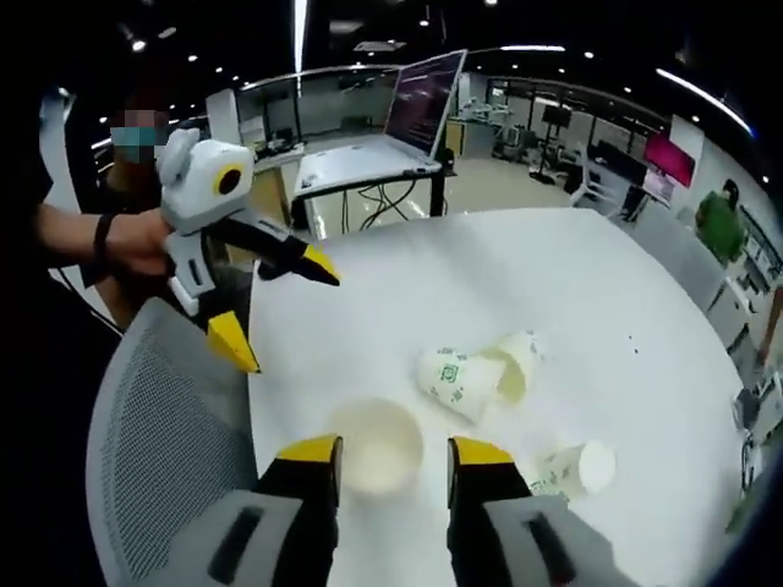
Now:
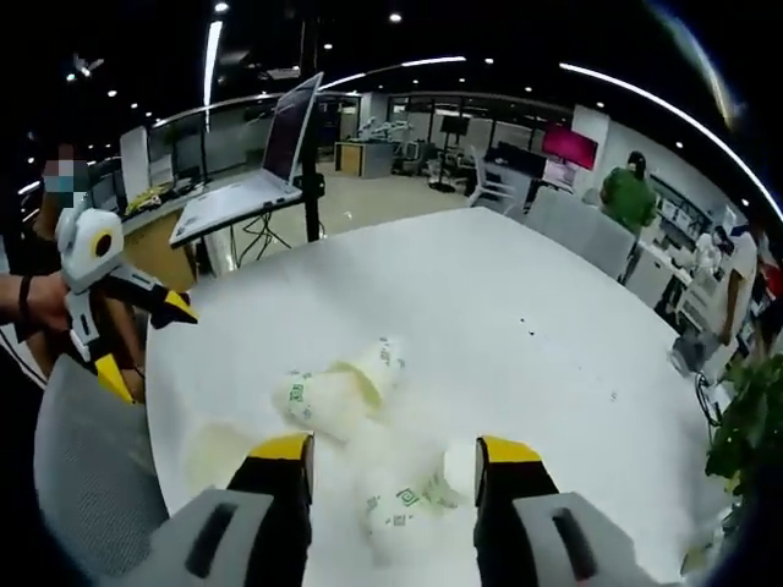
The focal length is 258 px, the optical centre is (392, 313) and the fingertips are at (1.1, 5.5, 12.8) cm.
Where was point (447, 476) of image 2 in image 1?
[580, 472]
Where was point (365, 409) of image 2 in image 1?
[496, 397]
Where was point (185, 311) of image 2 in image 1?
[327, 270]
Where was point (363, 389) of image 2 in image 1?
[503, 379]
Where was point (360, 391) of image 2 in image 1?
[499, 380]
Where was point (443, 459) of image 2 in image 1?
[579, 456]
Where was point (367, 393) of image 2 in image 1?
[505, 383]
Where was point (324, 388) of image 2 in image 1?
[478, 373]
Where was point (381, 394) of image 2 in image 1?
[527, 387]
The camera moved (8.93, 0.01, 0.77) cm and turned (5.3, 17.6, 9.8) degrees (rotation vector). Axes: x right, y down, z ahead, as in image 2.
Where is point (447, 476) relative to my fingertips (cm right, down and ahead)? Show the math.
Match in image 1: (580, 472)
Lens distortion: too large to triangulate
Estimated depth ≈ 16.7 cm
Right of the camera ≈ 4.2 cm
Down from the camera ≈ 12.6 cm
Offset = (right, down, depth) − fingertips = (4.2, 12.6, 16.7) − (1.1, 5.5, 12.8) = (3.1, 7.1, 3.9) cm
Would the fingertips close on that exact spot? no
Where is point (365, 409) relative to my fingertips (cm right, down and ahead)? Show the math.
Match in image 1: (496, 397)
Lens distortion: too large to triangulate
Estimated depth ≈ 27.4 cm
Right of the camera ≈ -3.0 cm
Down from the camera ≈ 10.7 cm
Offset = (right, down, depth) − fingertips = (-3.0, 10.7, 27.4) − (1.1, 5.5, 12.8) = (-4.1, 5.2, 14.6) cm
Would the fingertips close on that exact spot? no
